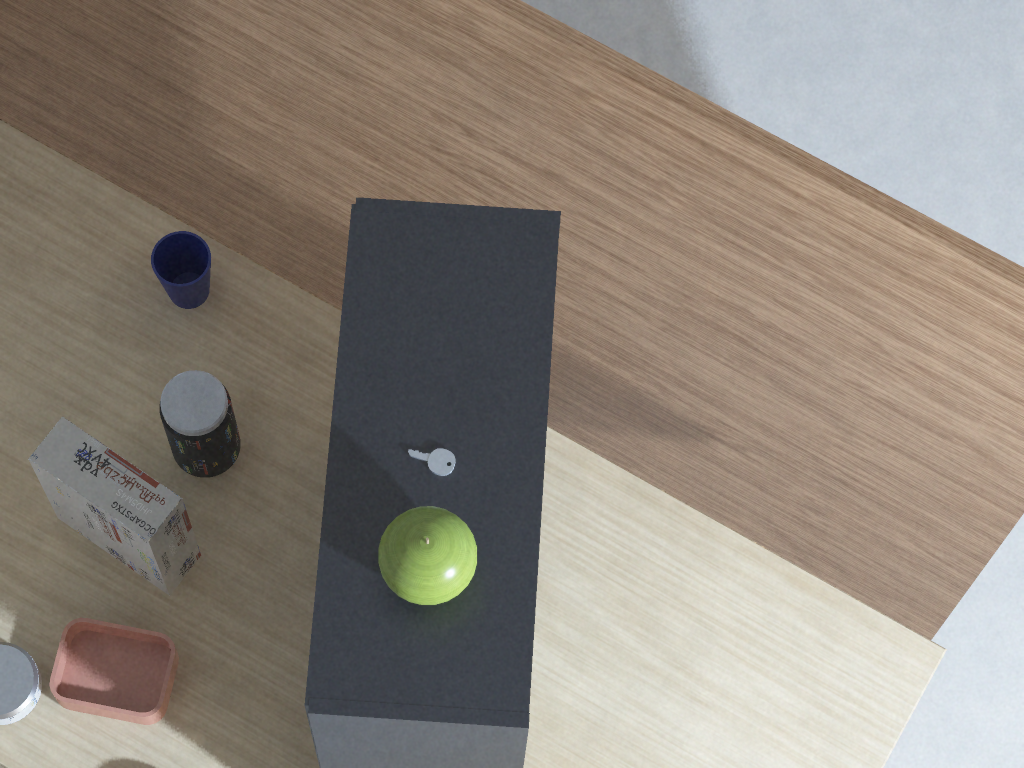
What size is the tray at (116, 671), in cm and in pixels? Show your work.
Physical span: about 13.3 cm
Edge pixels: (55, 659), (173, 683)
Span in pixels = sqrt((173 - 55)^2 + (683 - 659)^2) = 120 px
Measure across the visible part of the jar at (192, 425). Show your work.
Physical span: about 7.5 cm
Edge pixels: (166, 434), (233, 412)
Span in pixels = sqrt((233 - 166)^2 + (434 - 412)^2) = 71 px
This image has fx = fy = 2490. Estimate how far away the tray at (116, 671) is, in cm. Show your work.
Distance from the camera = focal length * physical span / span in pixels = 2490 * 13.3 / 120 = 276.0 cm
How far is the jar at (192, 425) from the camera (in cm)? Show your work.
Distance from the camera = focal length * physical span / span in pixels = 2490 * 7.5 / 71 = 263.0 cm
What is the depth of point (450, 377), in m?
2.148
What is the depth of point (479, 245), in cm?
219.1
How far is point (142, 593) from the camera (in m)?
2.733
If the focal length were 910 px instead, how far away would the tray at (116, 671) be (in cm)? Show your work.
Distance from the camera = focal length * physical span / span in pixels = 910 * 13.3 / 120 = 100.9 cm
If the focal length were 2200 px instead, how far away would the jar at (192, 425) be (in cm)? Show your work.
Distance from the camera = focal length * physical span / span in pixels = 2200 * 7.5 / 71 = 232.4 cm
